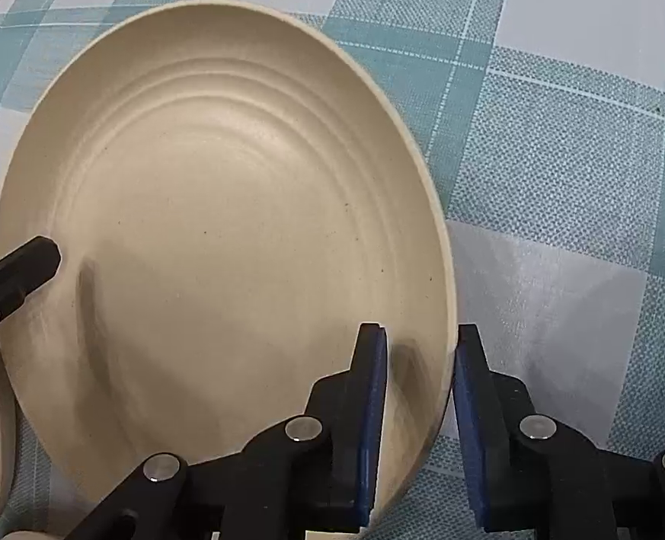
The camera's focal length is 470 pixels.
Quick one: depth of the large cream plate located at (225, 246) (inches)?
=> 6.4 inches.
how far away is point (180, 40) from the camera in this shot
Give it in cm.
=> The depth is 15.5 centimeters.
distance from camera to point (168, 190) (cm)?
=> Close to 17.1 centimeters.
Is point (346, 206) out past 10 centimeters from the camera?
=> Yes.
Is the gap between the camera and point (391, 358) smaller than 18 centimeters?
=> Yes.
